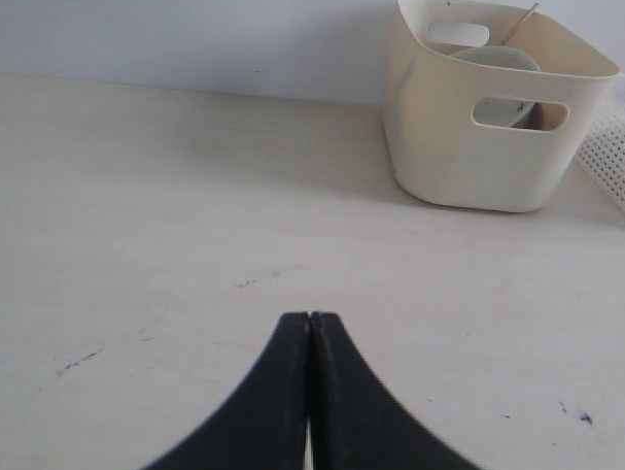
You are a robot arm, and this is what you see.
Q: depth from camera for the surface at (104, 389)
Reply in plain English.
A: Measured from the camera, the surface at (104, 389) is 0.30 meters away.
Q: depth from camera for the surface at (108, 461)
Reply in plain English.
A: Measured from the camera, the surface at (108, 461) is 0.27 meters away.
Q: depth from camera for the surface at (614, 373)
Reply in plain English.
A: Measured from the camera, the surface at (614, 373) is 0.35 meters away.
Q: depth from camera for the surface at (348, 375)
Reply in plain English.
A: Measured from the camera, the surface at (348, 375) is 0.09 meters away.
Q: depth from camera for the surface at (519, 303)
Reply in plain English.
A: Measured from the camera, the surface at (519, 303) is 0.40 meters away.
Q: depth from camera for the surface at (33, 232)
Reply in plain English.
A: Measured from the camera, the surface at (33, 232) is 0.40 meters away.
